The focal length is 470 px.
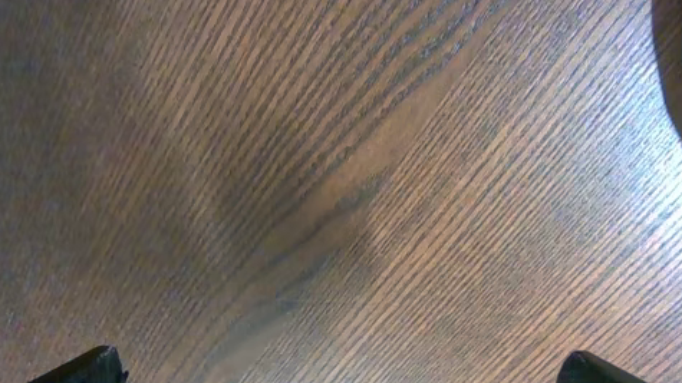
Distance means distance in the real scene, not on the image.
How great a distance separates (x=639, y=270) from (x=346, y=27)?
0.388 ft

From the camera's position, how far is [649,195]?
0.139m

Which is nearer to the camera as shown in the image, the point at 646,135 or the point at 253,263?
the point at 646,135

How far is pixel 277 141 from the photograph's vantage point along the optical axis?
15.1 centimetres

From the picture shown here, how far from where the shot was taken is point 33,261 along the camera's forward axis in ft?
0.581

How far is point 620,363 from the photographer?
6.04 inches

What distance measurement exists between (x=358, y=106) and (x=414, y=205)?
0.036m

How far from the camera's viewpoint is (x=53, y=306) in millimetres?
181

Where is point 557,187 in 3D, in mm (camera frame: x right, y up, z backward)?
(66, 1, -143)

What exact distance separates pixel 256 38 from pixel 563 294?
0.128 m

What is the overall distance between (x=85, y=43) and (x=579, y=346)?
19.2cm

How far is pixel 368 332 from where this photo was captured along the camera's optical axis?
16.4 cm

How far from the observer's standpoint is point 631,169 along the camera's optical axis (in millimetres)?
138

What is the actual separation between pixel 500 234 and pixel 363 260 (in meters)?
0.045

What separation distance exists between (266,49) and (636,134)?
0.371 feet

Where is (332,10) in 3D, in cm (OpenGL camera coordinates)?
(-0.3, 5.4, -13.9)

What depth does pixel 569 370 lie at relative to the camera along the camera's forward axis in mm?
90

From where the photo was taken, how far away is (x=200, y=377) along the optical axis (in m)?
0.179

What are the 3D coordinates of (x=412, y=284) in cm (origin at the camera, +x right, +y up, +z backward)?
(2.4, -3.2, -15.7)

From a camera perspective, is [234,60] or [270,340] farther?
[270,340]

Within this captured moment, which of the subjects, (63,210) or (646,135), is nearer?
(646,135)
